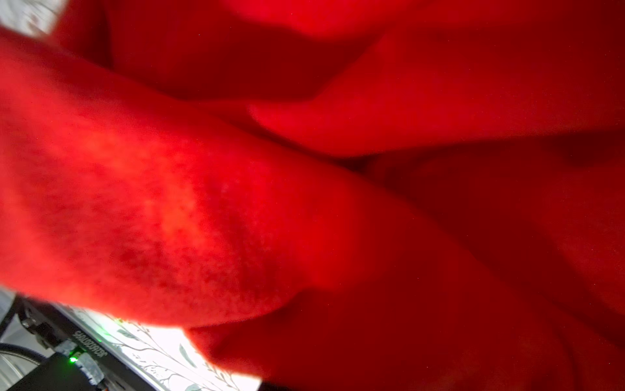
the spot at pixel [108, 350] vs the spot at pixel [151, 348] nearer camera	spot at pixel [151, 348]
the spot at pixel [93, 364] to the spot at pixel [108, 350] dist (centimeters)	2.0
d_depth(the spot at pixel [131, 339], the spot at pixel [86, 92]) (centimeters)	15.9
the spot at pixel [76, 311] depth beyond the spot at pixel [317, 328] (centimeters)	16.8
3D dist the spot at pixel [151, 348] to the spot at pixel [86, 92] (centimeters)	23.3
sensor-to-spot at pixel [93, 364] distance (centimeters)	23.6
